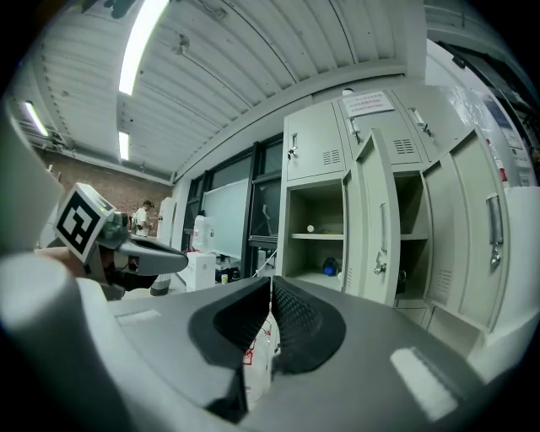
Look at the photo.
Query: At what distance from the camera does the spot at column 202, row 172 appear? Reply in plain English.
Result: Around 3.09 m.
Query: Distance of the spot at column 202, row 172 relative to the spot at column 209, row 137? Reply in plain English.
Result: Best guess: 1.17 m.
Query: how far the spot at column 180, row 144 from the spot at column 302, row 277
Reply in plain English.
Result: I'd say 3.38 m.
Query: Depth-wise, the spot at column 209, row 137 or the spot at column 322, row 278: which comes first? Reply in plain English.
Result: Should be the spot at column 322, row 278.
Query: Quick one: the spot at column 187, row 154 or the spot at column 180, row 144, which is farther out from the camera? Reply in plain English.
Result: It would be the spot at column 187, row 154.
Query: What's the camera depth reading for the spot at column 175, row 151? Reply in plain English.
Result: Roughly 2.50 m from the viewpoint.
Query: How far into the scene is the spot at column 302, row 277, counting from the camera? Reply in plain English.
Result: Maybe 0.56 m.
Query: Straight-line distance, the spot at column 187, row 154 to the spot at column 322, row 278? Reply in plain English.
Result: Straight line: 3.70 m.
